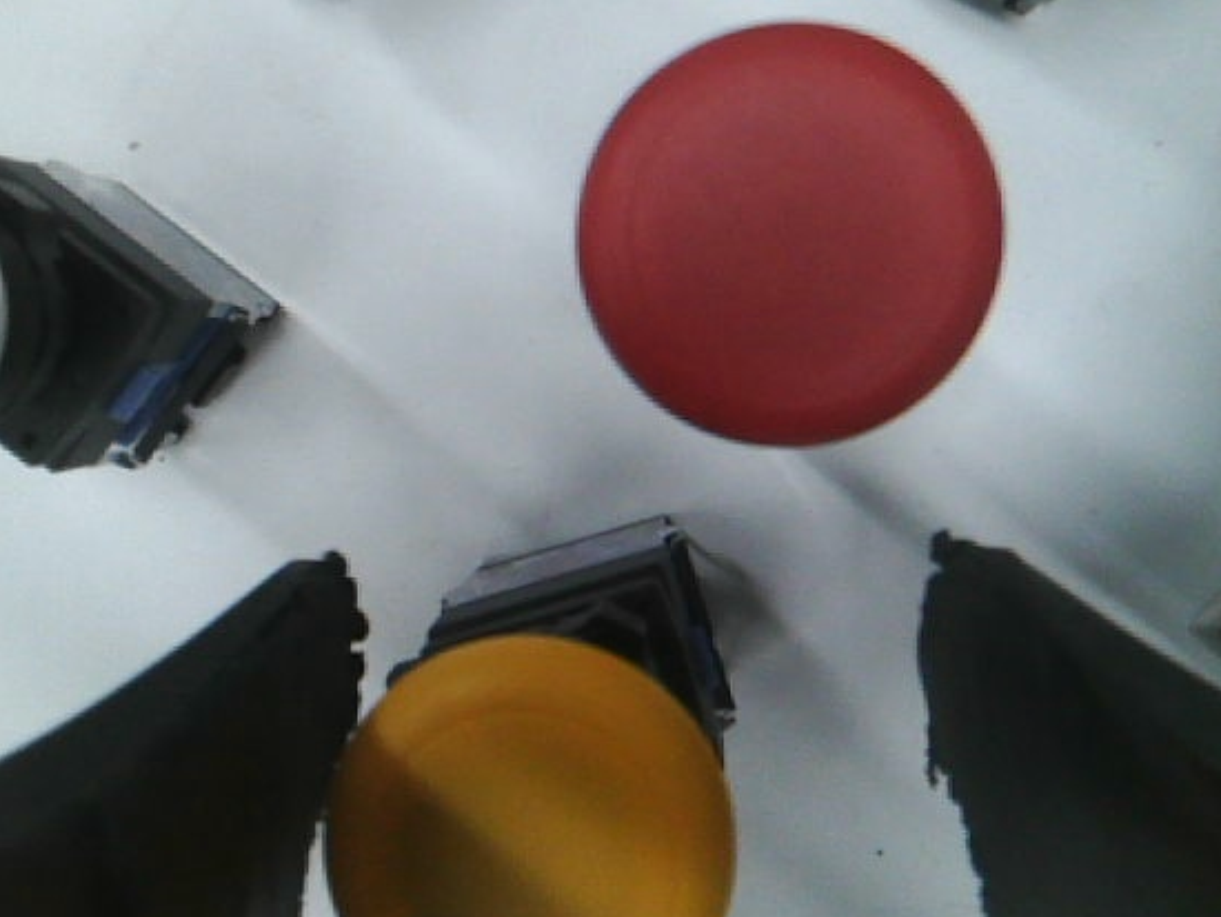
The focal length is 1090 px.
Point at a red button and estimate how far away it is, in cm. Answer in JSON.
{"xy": [791, 229], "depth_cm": 9.6}
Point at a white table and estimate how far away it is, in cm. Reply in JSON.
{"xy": [1168, 225], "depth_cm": 16.8}
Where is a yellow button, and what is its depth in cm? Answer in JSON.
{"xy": [529, 798], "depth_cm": 9.9}
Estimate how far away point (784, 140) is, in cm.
9.6
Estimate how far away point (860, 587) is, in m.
0.172
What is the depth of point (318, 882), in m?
0.178
